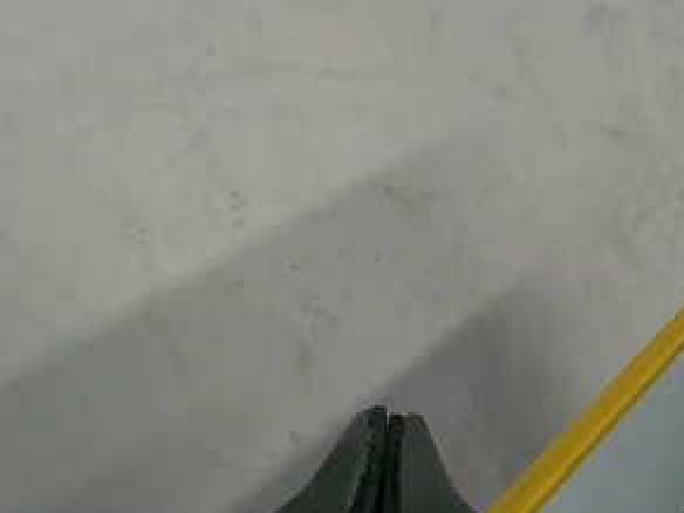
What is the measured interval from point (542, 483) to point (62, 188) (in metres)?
0.179

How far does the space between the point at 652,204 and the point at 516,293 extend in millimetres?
122

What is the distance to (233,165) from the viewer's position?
32.1 centimetres

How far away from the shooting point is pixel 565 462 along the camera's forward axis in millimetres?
168

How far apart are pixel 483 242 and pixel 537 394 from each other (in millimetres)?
68

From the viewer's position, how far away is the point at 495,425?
14.29 inches

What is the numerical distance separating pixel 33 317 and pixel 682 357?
0.176 meters

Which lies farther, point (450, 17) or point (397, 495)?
point (450, 17)

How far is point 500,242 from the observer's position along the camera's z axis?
0.391m

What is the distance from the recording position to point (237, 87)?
330 mm

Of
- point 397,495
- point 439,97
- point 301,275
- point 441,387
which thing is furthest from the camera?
point 439,97

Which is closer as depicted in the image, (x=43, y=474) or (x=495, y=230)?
(x=43, y=474)

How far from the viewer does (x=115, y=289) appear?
0.284 meters

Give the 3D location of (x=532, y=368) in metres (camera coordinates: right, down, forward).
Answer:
(0.081, 0.048, 0.384)

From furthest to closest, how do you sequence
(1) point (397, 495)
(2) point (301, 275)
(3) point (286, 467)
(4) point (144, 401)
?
1. (2) point (301, 275)
2. (3) point (286, 467)
3. (4) point (144, 401)
4. (1) point (397, 495)

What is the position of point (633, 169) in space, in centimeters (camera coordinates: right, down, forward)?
(15.0, -4.4, 46.5)

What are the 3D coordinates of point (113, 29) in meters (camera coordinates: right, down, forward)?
(-0.072, -0.072, 0.306)

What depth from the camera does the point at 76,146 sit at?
28.9 centimetres

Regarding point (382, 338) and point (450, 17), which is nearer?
point (382, 338)

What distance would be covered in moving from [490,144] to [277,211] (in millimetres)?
120

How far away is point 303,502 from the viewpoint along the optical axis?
0.327ft

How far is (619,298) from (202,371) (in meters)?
0.224

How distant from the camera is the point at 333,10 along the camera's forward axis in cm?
36.7
